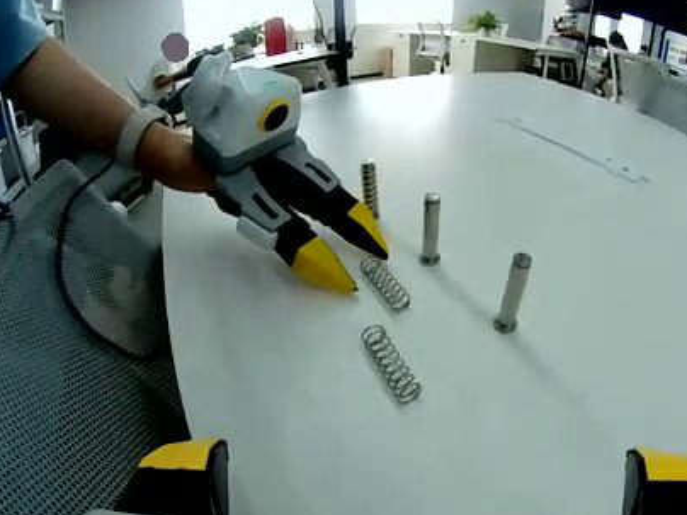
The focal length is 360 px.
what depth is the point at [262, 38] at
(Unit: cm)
Close to 301.8 centimeters.

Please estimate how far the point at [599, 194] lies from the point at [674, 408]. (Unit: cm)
approx 29.8 centimeters

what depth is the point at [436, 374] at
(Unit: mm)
Depth: 203 millimeters.

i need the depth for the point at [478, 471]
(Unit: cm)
15.1 centimeters or so.

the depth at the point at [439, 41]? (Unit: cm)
Depth: 380.6 centimeters.

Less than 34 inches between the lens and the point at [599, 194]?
Yes

